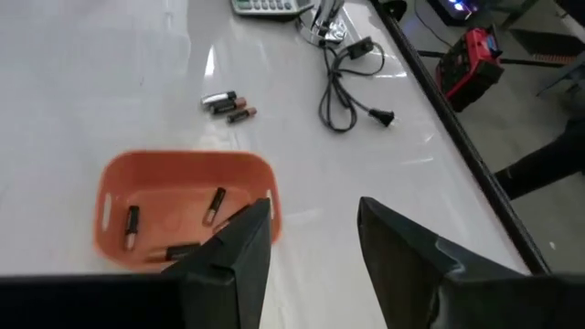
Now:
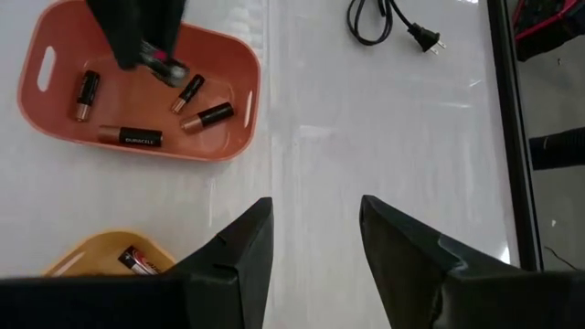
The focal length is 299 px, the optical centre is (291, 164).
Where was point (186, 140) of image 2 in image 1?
hidden
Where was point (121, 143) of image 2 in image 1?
[167, 261]
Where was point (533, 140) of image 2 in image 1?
[497, 173]
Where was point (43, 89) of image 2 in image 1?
[105, 229]
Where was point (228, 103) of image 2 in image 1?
[249, 204]
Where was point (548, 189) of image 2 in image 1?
[532, 214]
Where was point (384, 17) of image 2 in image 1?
[348, 109]
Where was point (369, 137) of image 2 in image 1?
hidden
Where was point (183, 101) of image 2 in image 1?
[213, 212]
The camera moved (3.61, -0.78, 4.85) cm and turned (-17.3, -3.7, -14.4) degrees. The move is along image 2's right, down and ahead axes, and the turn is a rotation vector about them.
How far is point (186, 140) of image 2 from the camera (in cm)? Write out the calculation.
In image 1: hidden, so can't triangulate
Depth by eye ≈ 26.7 cm
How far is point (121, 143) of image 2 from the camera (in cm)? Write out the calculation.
In image 1: (167, 261)
Lens distortion: small
Corrected for the turn = (167, 261) rotated by (17.3, 3.7, 14.4) degrees = (185, 138)
Parallax in x = 185 − 121 = 64 px
Pixels from centre = 185 − 291 = -106 px
Depth = (focal length × move right − pixels from centre × move ahead) ÷ parallax = (299 × 3.61 − (-106) × 4.85) ÷ 64 = (1079.39 − (-514.1)) ÷ 64 = 1593.49 ÷ 64 = 24.9 cm
